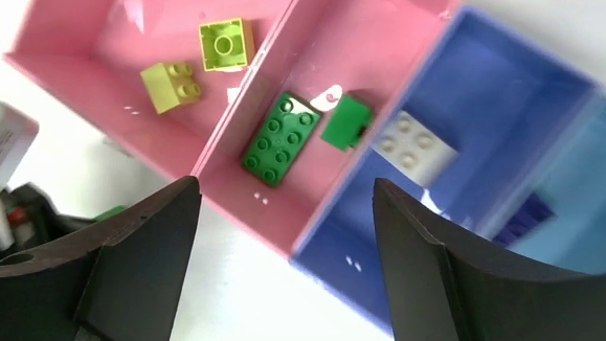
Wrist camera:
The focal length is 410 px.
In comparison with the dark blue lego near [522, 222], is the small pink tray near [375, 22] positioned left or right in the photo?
left

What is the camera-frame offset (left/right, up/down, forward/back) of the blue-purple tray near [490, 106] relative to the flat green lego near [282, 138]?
right by 13.6 cm, up by 2.1 cm and back by 2.6 cm

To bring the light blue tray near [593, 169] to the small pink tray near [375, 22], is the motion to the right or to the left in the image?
left

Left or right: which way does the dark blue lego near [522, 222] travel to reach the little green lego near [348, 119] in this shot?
left

